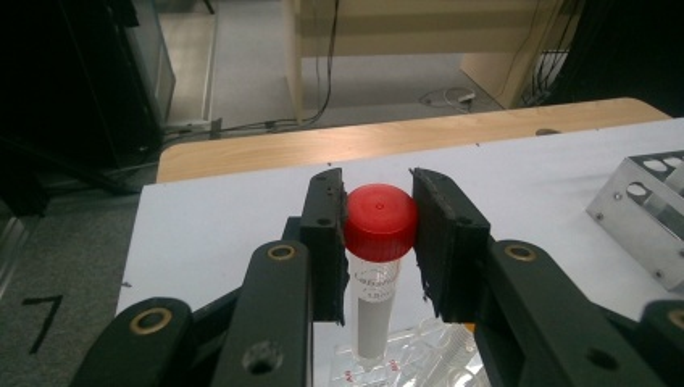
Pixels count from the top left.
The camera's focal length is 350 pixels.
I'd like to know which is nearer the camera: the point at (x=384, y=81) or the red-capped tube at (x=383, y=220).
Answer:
red-capped tube at (x=383, y=220)
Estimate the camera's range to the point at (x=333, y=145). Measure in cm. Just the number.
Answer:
47.2
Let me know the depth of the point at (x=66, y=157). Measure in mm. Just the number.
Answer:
1179
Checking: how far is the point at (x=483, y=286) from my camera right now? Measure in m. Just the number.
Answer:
0.078
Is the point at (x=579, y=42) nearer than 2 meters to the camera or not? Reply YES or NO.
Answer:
YES
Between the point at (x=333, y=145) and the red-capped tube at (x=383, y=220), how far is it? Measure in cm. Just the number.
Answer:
38.0
